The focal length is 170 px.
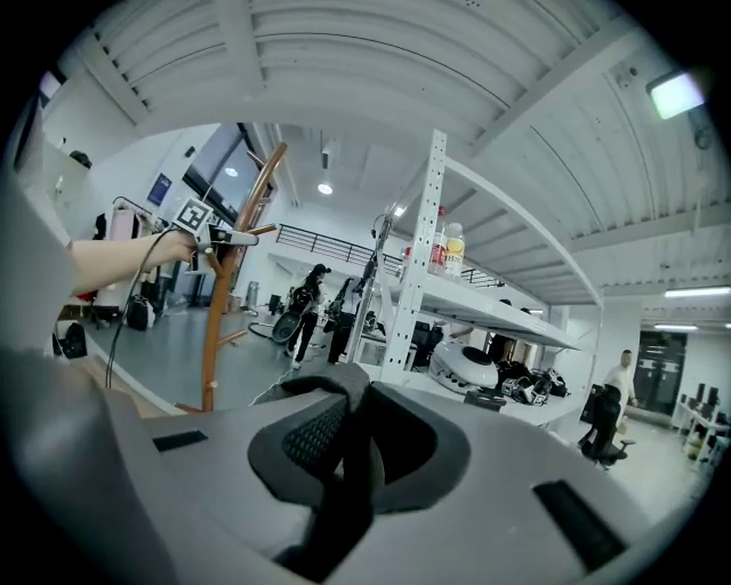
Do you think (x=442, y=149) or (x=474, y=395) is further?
(x=474, y=395)

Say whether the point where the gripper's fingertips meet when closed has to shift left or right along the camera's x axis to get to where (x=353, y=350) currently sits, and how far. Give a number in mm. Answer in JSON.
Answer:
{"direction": "left", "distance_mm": 57}

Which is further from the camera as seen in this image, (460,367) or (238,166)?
(238,166)

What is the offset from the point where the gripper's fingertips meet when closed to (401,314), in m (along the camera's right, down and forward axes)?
(0.090, -0.009, 0.279)

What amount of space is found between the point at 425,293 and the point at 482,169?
1.62 m

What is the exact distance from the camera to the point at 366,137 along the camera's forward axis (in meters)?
1.10

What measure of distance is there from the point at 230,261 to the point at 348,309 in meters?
2.71

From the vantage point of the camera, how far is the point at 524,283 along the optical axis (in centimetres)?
113.1

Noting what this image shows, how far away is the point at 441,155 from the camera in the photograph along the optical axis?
43.7 centimetres

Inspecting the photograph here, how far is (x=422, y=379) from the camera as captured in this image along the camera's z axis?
90.7 centimetres

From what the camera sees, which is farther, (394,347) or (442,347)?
(442,347)

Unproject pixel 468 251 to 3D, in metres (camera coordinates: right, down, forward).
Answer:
(0.676, -0.282, 1.005)

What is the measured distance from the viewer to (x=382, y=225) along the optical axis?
38.82 inches

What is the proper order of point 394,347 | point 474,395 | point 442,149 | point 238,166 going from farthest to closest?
point 238,166 → point 474,395 → point 442,149 → point 394,347

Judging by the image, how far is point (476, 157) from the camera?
1.05 metres

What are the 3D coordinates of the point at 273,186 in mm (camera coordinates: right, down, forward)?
(-3057, -3642, 4840)

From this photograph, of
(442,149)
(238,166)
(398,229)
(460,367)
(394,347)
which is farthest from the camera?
(238,166)

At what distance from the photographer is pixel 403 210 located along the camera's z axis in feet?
2.61

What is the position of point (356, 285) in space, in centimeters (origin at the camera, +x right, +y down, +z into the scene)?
(-13.7, -17.8, 299.5)

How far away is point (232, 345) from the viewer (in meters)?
2.41

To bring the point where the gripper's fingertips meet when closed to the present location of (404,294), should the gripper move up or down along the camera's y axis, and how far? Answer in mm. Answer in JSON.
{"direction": "up", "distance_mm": 55}

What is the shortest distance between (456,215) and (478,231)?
0.555 ft

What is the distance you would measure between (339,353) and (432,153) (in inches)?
122.39

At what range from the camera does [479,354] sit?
2.779ft

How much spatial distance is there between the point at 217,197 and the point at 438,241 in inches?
187.34

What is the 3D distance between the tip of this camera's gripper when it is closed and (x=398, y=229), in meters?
1.02

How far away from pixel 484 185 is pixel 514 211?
18.0 centimetres
